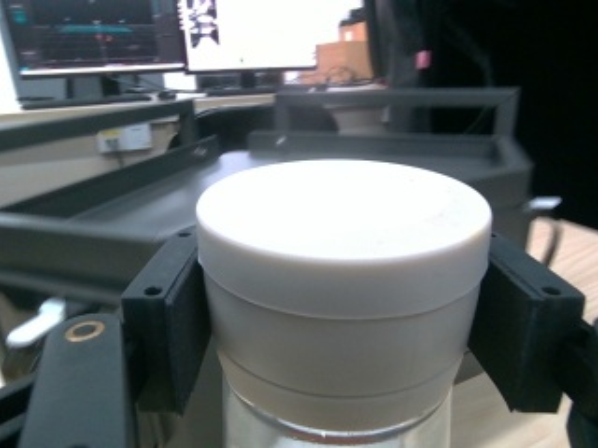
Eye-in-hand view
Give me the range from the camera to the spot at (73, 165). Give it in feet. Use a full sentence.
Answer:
The camera is separated from the spot at (73, 165) by 4.5 feet.
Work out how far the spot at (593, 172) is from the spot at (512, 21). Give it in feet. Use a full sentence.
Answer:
Between the spot at (593, 172) and the spot at (512, 21), the distance is 1.9 feet.
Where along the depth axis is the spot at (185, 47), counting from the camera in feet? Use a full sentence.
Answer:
The estimated depth of the spot at (185, 47) from the camera is 5.5 feet.
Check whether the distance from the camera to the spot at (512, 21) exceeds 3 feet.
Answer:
Yes.
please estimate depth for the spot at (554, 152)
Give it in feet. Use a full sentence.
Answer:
In this image, the depth of the spot at (554, 152) is roughly 4.7 feet.
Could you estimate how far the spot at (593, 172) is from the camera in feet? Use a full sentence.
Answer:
The z-distance from the camera to the spot at (593, 172) is 4.5 feet.
